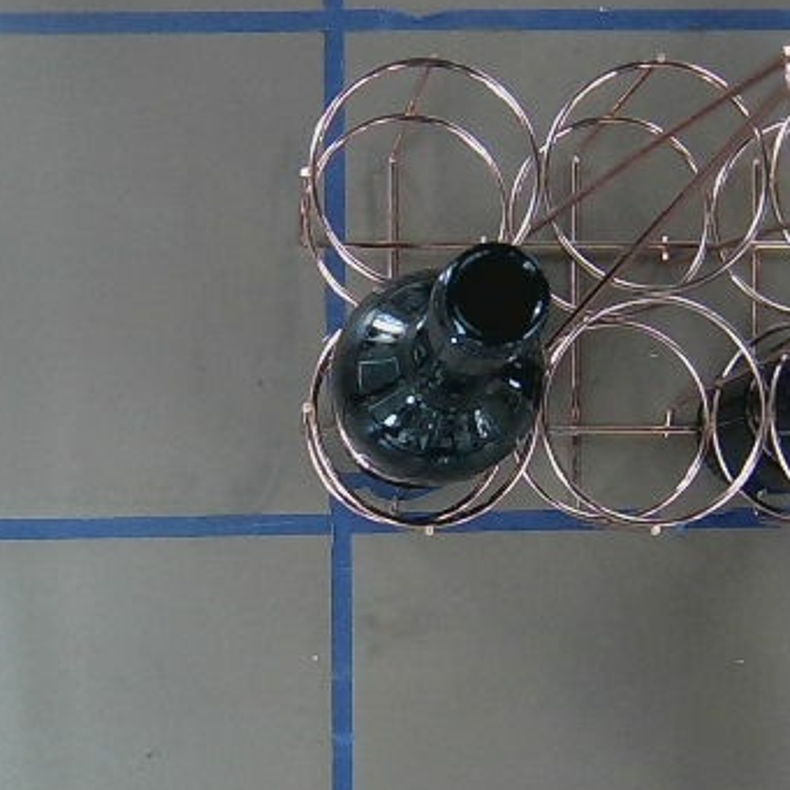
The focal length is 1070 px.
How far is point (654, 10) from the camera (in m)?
0.51
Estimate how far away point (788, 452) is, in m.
0.41
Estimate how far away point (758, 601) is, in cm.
51.9
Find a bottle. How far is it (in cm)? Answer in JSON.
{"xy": [448, 327], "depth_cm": 26.2}
